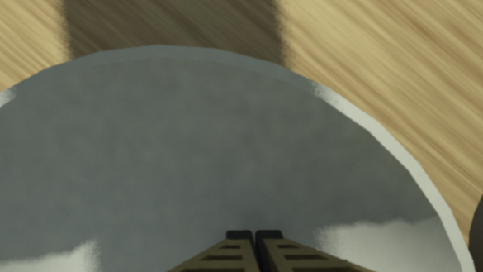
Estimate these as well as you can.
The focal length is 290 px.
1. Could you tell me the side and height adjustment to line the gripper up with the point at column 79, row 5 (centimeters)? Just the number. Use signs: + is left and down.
+6.0, -8.1
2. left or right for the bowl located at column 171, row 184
left
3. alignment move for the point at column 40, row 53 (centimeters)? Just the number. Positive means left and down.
+7.5, -6.5
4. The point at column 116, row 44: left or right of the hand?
left
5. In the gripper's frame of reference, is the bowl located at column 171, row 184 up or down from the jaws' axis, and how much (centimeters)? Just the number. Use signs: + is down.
-2.0
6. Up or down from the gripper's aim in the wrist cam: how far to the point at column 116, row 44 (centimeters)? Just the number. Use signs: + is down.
-6.8
